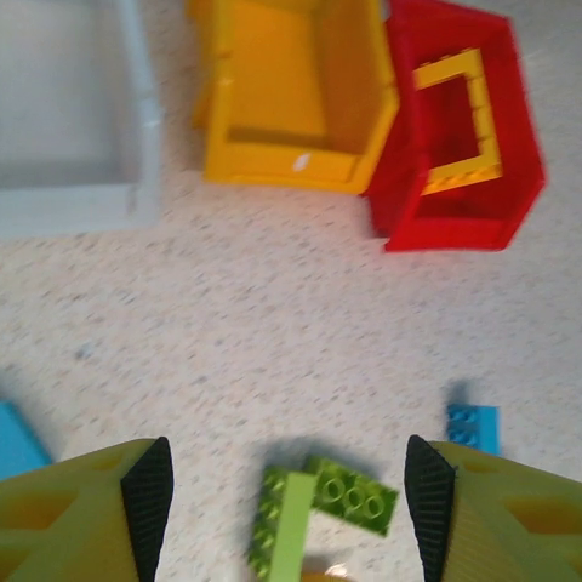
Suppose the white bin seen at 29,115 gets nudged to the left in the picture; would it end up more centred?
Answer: no
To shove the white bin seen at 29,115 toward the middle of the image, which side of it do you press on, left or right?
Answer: left
